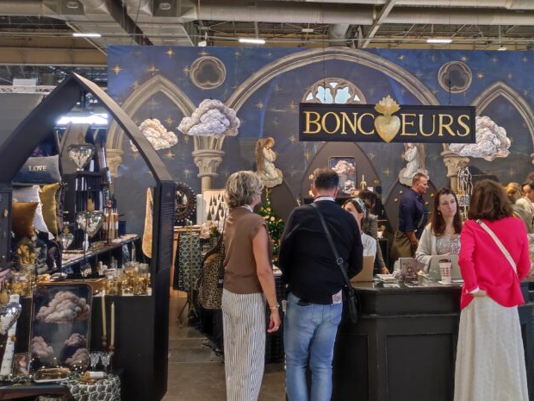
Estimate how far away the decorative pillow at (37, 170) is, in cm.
530.0
